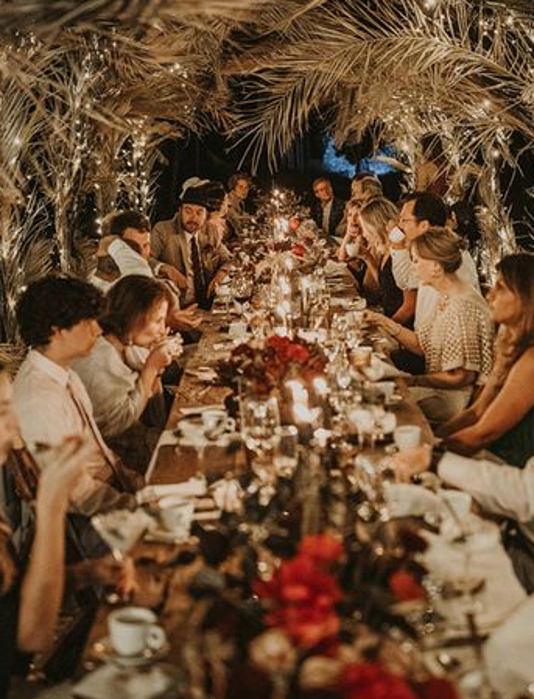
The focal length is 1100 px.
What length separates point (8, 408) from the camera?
8.99 feet

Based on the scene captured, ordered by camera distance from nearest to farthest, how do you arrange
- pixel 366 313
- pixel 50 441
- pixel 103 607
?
pixel 103 607 < pixel 50 441 < pixel 366 313

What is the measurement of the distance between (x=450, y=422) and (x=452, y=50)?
222 centimetres

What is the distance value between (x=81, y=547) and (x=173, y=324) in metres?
3.81

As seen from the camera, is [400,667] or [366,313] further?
[366,313]

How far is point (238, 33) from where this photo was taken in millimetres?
7607

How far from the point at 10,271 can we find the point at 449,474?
3486 mm

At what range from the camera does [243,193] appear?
1377cm

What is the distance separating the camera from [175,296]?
7182mm

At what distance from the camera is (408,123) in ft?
38.0

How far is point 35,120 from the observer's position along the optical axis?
5815mm

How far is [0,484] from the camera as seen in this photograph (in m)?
3.45

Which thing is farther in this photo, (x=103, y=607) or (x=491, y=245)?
(x=491, y=245)

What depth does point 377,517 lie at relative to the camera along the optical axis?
9.50ft

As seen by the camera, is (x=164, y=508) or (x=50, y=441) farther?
(x=50, y=441)

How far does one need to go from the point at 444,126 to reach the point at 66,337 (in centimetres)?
674

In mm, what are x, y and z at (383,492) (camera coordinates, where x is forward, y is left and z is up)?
(3032, -323, -396)

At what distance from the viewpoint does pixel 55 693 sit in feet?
8.88

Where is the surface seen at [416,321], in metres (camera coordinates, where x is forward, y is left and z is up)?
(6.44, -0.88, 0.17)

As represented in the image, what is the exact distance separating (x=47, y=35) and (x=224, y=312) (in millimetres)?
5104

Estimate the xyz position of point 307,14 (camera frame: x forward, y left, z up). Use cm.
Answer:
(587, -22, 181)

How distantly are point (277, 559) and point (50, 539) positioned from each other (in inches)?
24.1

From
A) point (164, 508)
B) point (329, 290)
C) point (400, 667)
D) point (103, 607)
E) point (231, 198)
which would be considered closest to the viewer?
point (400, 667)
